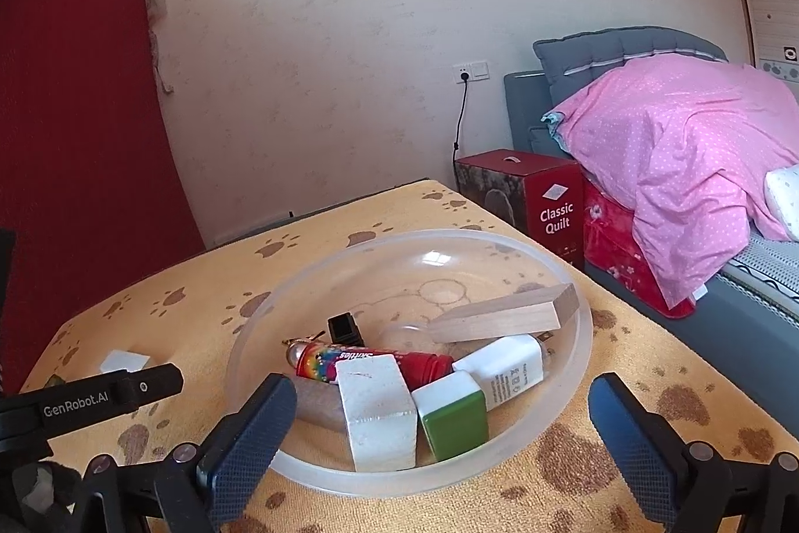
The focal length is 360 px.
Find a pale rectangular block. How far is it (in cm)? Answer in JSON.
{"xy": [540, 310], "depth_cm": 16.9}
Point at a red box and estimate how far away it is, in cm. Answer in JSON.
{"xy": [534, 192], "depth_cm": 118.7}
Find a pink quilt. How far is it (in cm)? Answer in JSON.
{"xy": [679, 136], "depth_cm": 81.5}
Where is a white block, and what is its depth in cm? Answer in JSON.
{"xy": [379, 410], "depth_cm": 14.0}
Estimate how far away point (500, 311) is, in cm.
18.5
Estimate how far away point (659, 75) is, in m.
1.06
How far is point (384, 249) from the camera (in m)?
0.31
